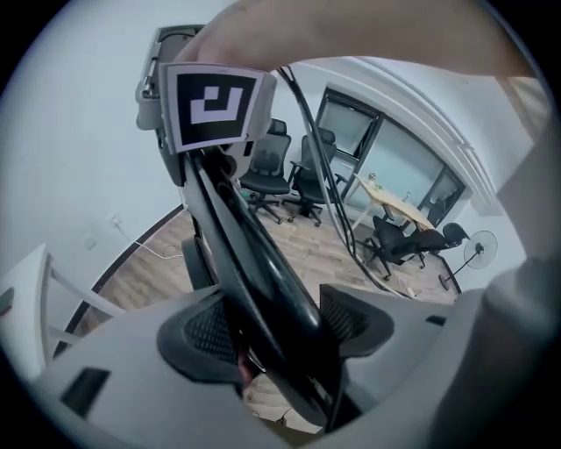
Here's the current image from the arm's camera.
Input: Does the gap between the lens and pixel (287,258) exceed 80 cm? Yes or no?
Output: yes
Input: Does the gap between the lens and pixel (328,217) exceed 500 cm? Yes or no?
Output: no
Input: Does the gap between the lens and pixel (390,184) exceed 90 cm? Yes or no?
Output: yes
Input: Does the gap between the lens and pixel (294,166) exceed 60 cm? Yes or no?
Output: yes
Input: Does the gap between the lens and pixel (340,139) exceed 300 cm? Yes or no?
Output: no
